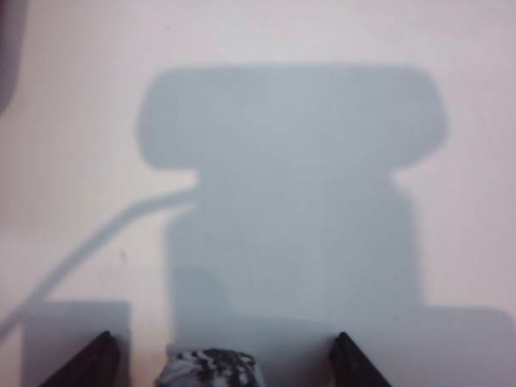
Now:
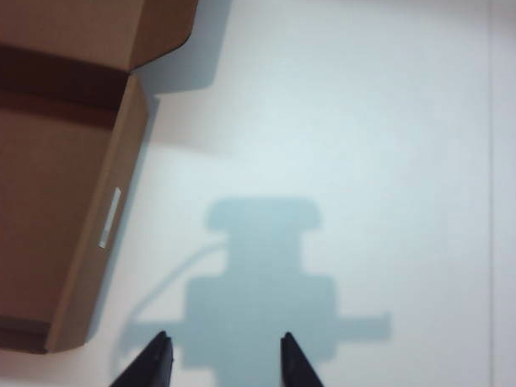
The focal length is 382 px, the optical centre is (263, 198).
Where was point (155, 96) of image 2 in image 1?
out of view
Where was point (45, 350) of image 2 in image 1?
out of view
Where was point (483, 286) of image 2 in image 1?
out of view
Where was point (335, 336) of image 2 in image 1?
out of view
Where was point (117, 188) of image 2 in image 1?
out of view
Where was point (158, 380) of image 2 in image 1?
on the gripper
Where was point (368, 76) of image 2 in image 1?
out of view
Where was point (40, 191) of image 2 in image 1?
out of view
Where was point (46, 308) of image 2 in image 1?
out of view
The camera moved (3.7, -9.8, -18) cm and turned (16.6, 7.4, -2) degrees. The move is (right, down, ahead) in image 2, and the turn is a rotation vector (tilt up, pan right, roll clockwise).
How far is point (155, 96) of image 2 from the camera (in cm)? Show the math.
Same point in image 1: out of view, so can't triangulate
Estimated depth: about 33.2 cm
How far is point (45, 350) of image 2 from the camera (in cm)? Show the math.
Same point in image 1: out of view, so can't triangulate
Estimated depth: about 22.8 cm
